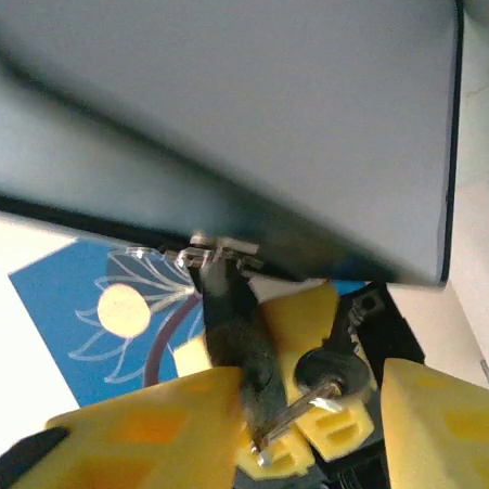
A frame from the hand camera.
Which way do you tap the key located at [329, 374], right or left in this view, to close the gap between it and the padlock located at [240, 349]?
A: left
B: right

A

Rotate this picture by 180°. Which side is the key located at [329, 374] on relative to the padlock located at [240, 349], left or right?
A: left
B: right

A

